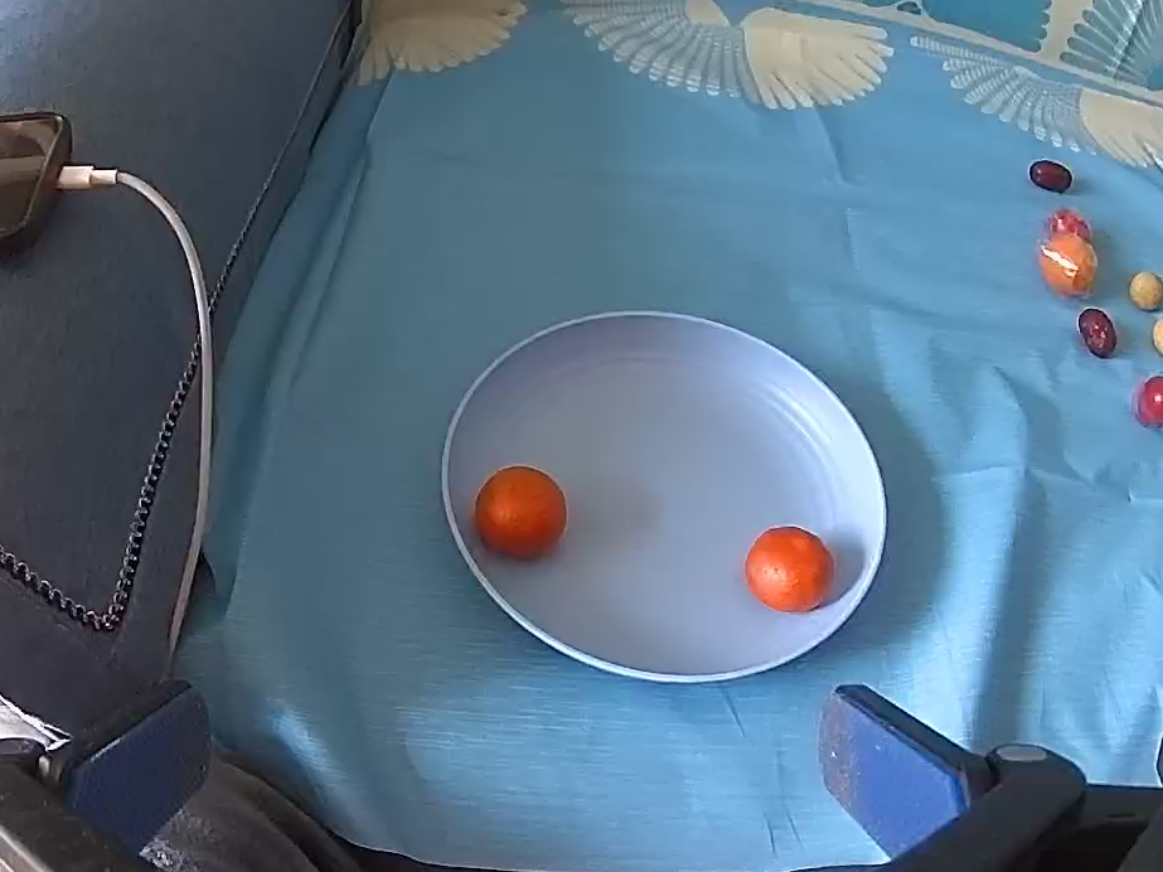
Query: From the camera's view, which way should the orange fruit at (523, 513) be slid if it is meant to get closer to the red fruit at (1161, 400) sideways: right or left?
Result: right
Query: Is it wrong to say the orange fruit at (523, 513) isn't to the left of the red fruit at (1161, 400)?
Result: yes
